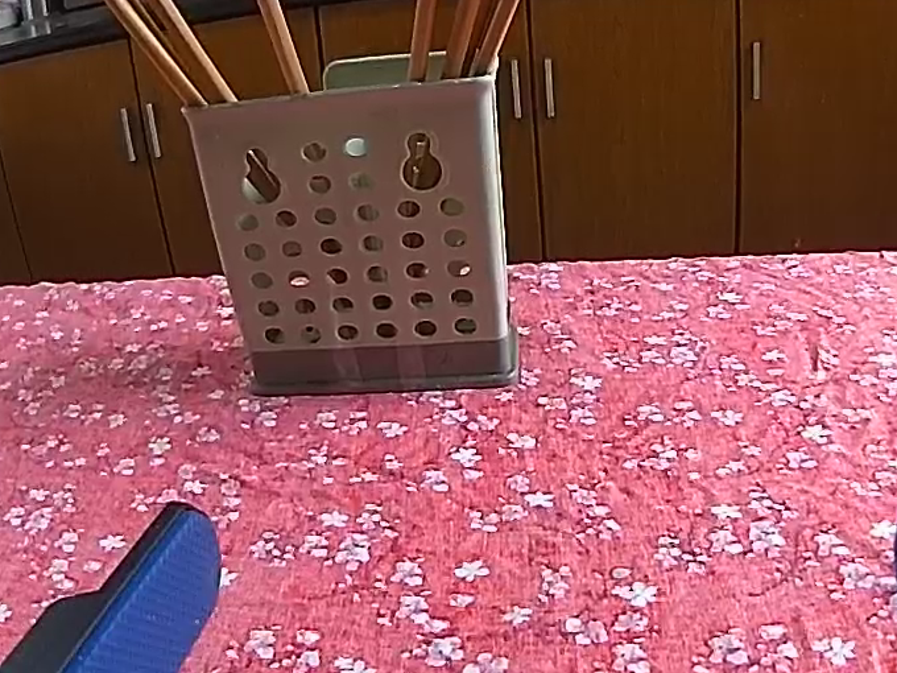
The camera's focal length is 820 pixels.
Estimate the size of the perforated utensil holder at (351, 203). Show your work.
Physical span: about 15.7 cm
Edge pixels: (336, 65), (365, 390)
Span in the image = sqrt((365 - 336)^2 + (390 - 65)^2) = 326 px
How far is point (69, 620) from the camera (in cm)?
7.3
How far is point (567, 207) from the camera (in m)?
1.564
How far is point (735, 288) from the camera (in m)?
0.463
